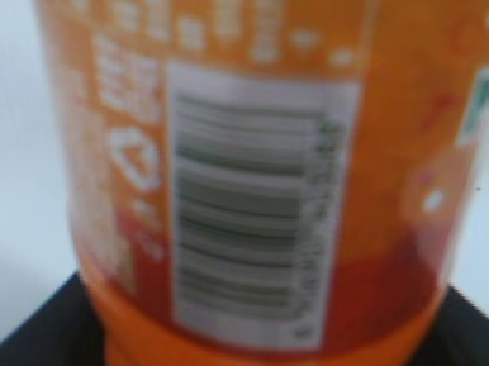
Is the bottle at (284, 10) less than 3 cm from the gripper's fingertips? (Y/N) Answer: N
